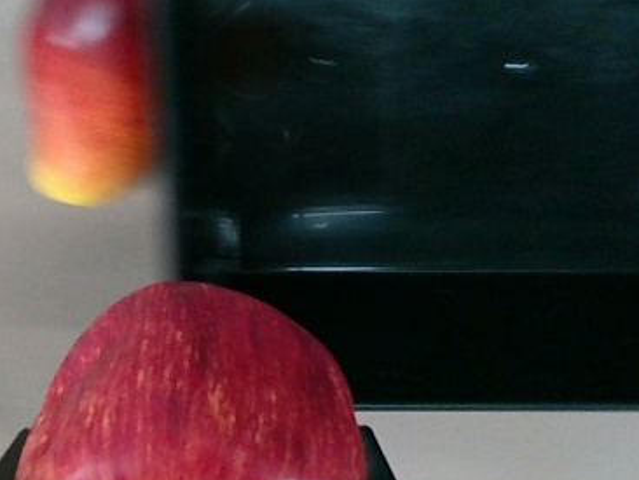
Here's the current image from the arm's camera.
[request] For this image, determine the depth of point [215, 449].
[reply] Close to 12.1cm.
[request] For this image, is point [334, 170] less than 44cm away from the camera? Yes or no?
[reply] Yes.
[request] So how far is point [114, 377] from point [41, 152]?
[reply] I'd say 18.6cm.
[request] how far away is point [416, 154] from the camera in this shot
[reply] The camera is 34.8cm from point [416, 154].
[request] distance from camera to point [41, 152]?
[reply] 28.5cm from the camera.
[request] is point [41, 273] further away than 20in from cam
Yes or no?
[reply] No.
